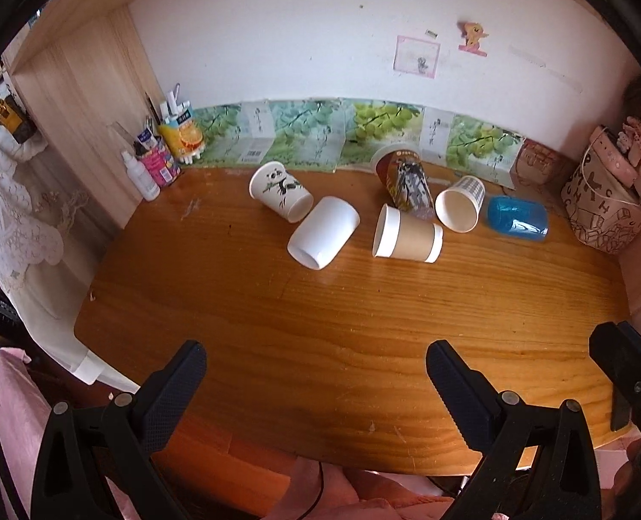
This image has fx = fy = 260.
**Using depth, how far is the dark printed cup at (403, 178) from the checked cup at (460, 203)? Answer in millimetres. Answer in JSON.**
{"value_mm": 98}

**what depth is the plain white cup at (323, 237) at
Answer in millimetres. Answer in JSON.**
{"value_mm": 333}

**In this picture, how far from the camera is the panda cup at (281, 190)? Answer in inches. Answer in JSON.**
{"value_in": 14.8}

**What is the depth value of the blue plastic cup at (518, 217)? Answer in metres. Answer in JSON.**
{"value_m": 0.335}

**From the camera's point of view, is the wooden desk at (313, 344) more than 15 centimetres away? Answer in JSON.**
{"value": true}

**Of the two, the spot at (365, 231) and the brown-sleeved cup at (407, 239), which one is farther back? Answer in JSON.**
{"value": "spot at (365, 231)"}

